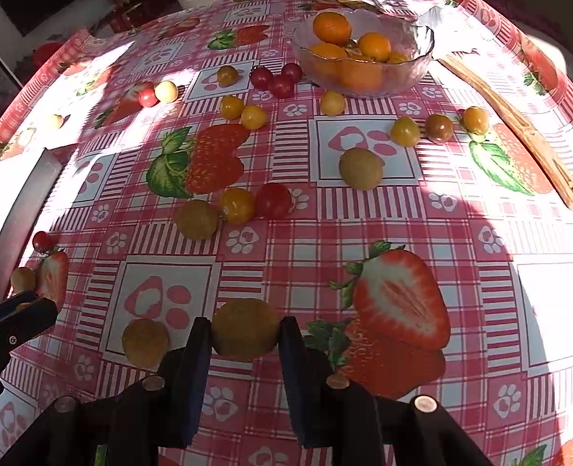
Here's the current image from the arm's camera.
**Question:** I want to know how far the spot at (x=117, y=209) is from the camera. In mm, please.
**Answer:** 208 mm

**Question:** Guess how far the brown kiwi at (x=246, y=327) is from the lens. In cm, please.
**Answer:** 10.4 cm

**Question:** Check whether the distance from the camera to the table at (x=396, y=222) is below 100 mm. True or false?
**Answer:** false

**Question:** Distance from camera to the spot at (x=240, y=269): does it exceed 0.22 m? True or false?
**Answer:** false

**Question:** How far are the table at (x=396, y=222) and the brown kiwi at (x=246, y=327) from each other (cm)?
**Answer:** 11.0 cm

